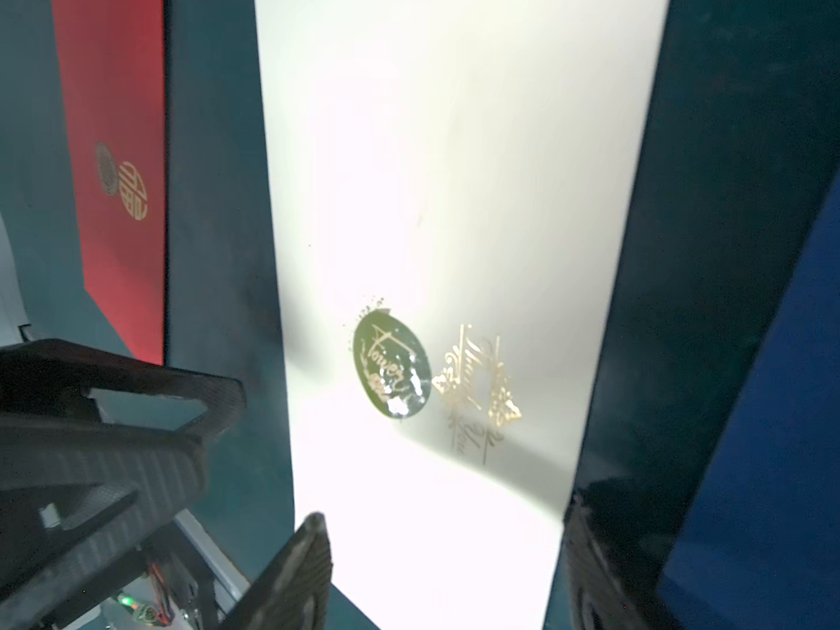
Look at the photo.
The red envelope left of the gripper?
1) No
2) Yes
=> 2)
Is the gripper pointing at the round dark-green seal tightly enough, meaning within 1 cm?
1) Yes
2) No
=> 2)
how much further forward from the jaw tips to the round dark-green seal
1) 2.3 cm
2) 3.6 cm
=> 2)
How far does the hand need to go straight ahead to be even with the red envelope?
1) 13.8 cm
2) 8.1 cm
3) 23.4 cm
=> 1)
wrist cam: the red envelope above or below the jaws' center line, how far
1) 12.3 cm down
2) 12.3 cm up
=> 2)
